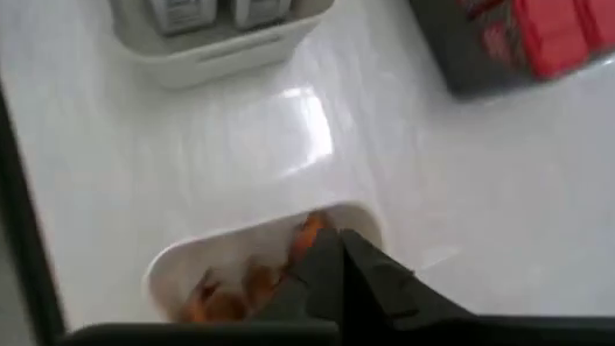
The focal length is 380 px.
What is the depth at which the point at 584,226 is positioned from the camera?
37.2 centimetres

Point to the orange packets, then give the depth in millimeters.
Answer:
(226,299), 257 millimeters

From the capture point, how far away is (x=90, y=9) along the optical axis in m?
0.28

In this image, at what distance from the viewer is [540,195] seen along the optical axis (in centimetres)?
36.2

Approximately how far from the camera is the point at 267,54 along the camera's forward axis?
27.6 centimetres

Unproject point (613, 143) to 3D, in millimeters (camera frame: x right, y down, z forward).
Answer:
(313, -30, 386)

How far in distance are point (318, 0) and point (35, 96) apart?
210 mm

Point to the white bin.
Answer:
(176, 258)

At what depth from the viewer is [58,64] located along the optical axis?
270mm

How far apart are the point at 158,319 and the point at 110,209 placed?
0.09 m

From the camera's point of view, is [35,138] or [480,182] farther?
[480,182]

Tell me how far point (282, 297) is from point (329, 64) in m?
0.28

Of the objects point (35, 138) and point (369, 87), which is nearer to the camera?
point (35, 138)

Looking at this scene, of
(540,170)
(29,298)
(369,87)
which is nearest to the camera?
(29,298)

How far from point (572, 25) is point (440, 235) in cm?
18.7

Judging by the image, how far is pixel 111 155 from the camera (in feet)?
0.90

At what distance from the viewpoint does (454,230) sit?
33.7 centimetres

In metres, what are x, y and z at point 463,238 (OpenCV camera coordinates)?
(0.141, 0.059, 0.339)

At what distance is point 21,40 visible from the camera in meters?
0.27
